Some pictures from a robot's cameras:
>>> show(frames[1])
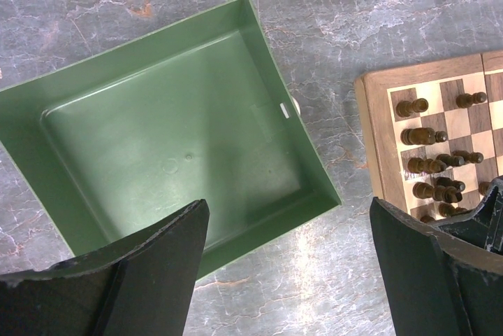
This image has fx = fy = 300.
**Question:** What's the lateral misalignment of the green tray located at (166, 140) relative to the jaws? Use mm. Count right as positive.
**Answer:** -114

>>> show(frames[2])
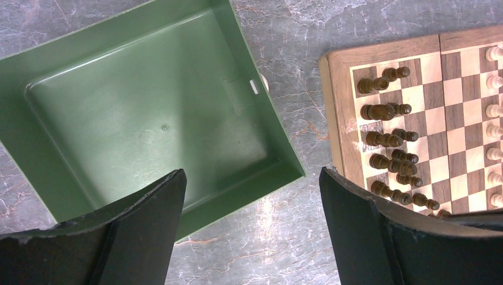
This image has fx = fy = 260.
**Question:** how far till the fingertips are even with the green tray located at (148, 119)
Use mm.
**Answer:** 101

